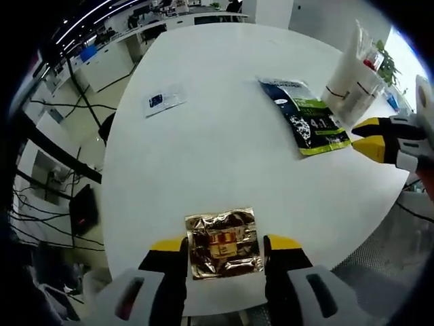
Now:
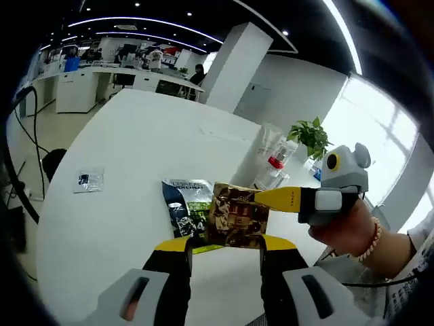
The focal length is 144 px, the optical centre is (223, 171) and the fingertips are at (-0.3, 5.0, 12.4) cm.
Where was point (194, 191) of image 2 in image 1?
[295, 89]
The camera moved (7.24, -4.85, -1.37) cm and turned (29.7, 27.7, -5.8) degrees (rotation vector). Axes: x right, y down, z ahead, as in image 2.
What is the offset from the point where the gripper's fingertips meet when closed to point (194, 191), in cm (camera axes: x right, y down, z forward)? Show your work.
In image 1: (295, 89)
Lens distortion: too large to triangulate
Estimated depth ≈ 28.3 cm
Right of the camera = (x − centre x) × depth ÷ focal length = (194 − 223) × 28.3 ÷ 144 = -5.7 cm
Down from the camera = (y − centre y) × depth ÷ focal length = (191 − 171) × 28.3 ÷ 144 = 3.9 cm
Offset = (right, down, depth) − fingertips = (-5.7, 3.9, 28.3) − (-0.3, 5.0, 12.4) = (-5.4, -1.1, 15.9) cm
Between the fingers? no
